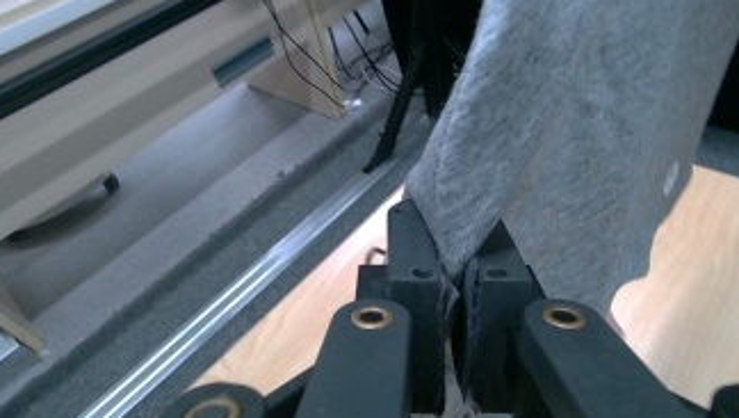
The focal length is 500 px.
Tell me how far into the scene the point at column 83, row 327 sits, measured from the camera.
1.34 m.
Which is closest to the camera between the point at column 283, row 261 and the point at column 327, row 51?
The point at column 283, row 261.
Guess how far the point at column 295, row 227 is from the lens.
1.45 m.
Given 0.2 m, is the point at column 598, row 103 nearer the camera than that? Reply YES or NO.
YES.
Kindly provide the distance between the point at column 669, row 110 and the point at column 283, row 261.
1.27 m.
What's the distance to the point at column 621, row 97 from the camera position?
0.12 m.
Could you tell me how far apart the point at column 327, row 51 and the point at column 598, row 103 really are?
1.65 m.
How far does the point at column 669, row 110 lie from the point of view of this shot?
0.14 m.
